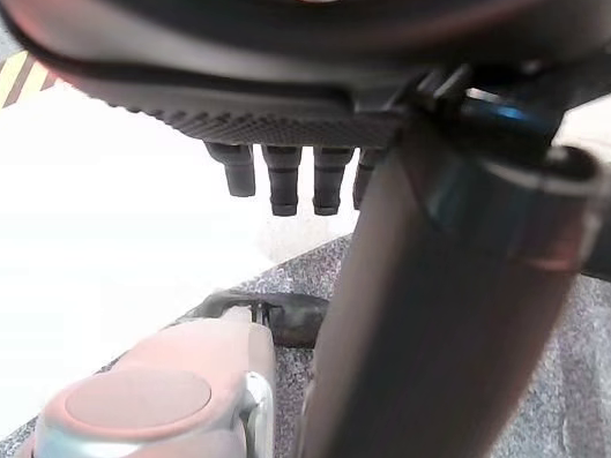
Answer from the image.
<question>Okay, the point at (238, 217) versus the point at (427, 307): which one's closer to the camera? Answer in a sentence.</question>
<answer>Pretty sure it's the point at (427, 307).</answer>
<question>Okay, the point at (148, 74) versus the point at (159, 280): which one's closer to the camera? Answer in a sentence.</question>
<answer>Pretty sure it's the point at (148, 74).</answer>
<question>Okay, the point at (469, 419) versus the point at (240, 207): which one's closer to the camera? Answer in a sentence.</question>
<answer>Pretty sure it's the point at (469, 419).</answer>
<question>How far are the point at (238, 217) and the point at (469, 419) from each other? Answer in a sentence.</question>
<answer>It's about 485 millimetres.</answer>
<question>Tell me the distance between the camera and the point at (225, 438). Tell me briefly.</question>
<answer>Approximately 168 millimetres.</answer>
